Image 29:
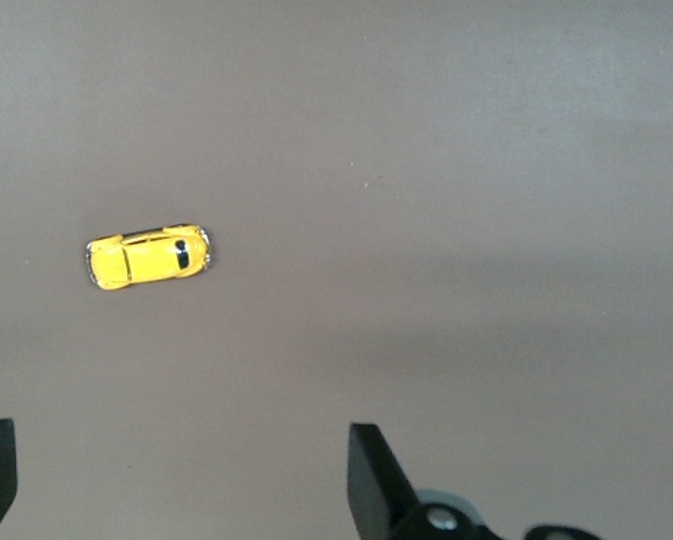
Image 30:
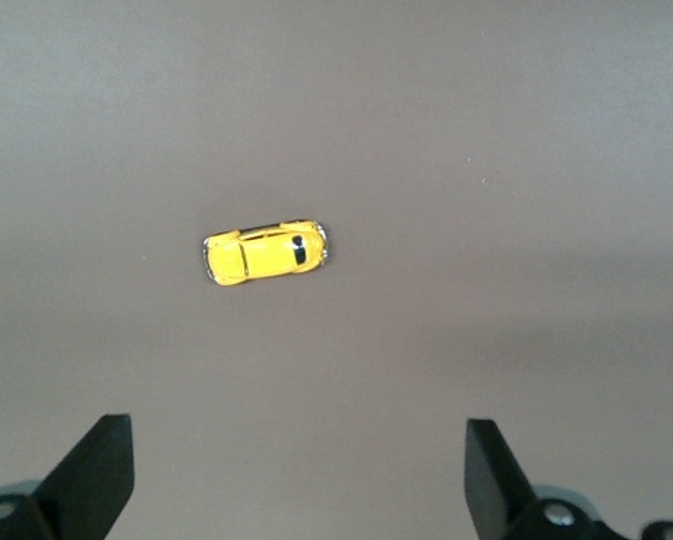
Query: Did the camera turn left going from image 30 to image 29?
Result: No
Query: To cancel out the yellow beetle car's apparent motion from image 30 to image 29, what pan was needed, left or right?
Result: Left
